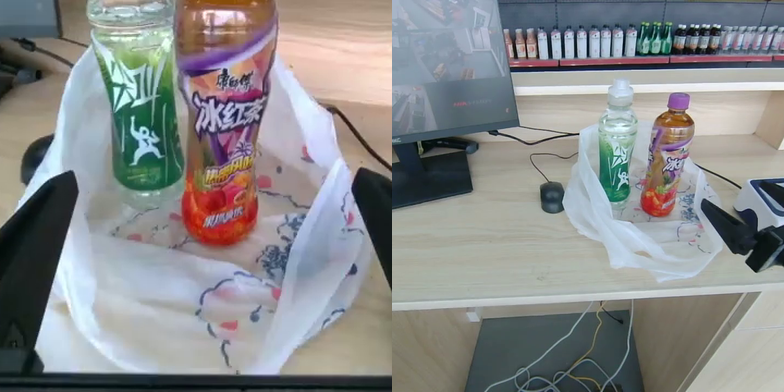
Hey, which is nearer the camera, the bag at (204, 310) or the green bottle at (133, 120)? The bag is closest.
how much further is pixel (159, 242) than pixel (213, 112) from the cam
(in inches) Depth difference is 3.2 inches.
Straight-line distance, the bag at (204, 310) to pixel (98, 36), in inches? About 8.6 inches apart.
Does pixel (374, 183) lie beyond 2.5 inches of the camera? Yes
Not the pixel distance, the real one: how far is the tea bottle at (223, 131) from the green bottle at (133, 120), in inches? That's roughly 4.0 inches.
Compute the depth of the tea bottle at (223, 131) in camera coordinates. (in inches) Depth: 9.6 inches.
